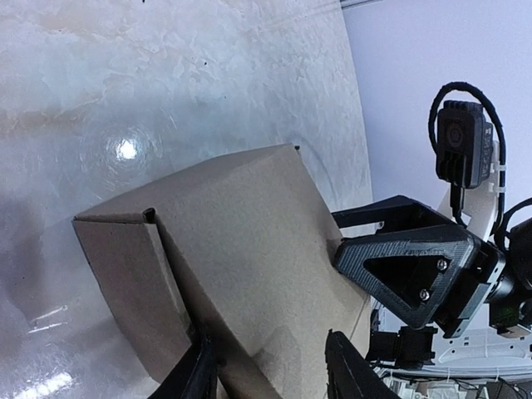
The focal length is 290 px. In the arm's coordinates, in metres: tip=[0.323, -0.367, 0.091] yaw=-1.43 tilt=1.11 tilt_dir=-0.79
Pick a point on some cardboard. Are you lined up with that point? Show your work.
Cardboard: at (244, 233)
Going straight down, the gripper lands at: (266, 344)
Gap right in the picture ≈ 0.005 m (as if seen from straight overhead; perspective puts the point's pixel left of the landing spot)
Gap up in the picture ≈ 0.040 m
Picture right, in the arm's axes = (cos(yaw), sin(yaw)) = (cos(-1.43), sin(-1.43)) = (0.140, -0.990)
Picture up, in the arm's axes = (-sin(yaw), cos(yaw)) = (0.990, 0.140)
Move = gap right × picture right + gap up × picture up = 0.005 × (0.140, -0.990) + 0.040 × (0.990, 0.140) = (0.040, 0.001) m
Target = tip + move = (0.323, -0.367) + (0.040, 0.001) = (0.363, -0.366) m
Distance to move = √(0.040² + 0.001²) = 0.040 m
Lined up (within 0.02 m)? 0.040 ≥ 0.02, so no
